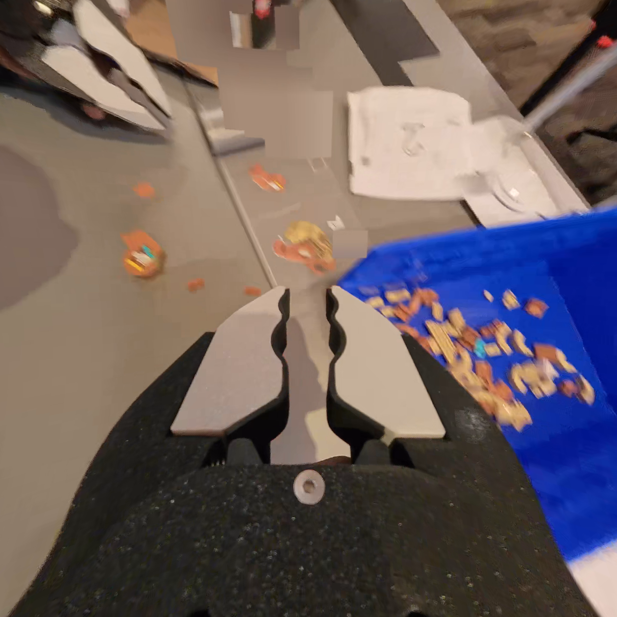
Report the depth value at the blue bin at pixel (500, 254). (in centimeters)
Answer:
About 25.2 centimeters.
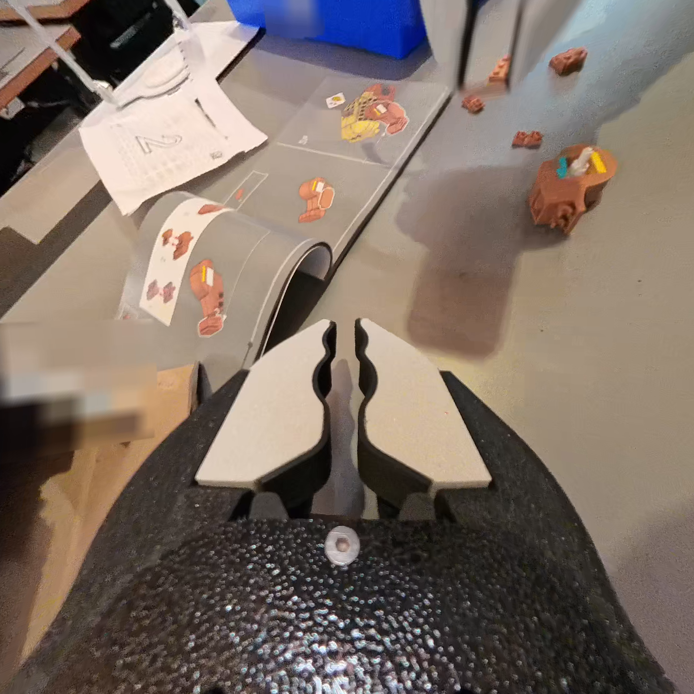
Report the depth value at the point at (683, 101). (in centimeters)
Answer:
About 17.7 centimeters.
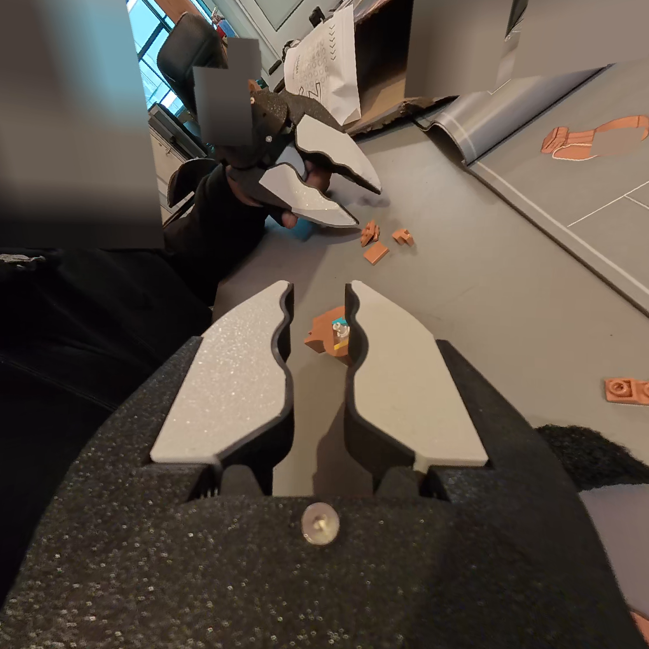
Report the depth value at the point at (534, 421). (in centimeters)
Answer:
About 12.5 centimeters.
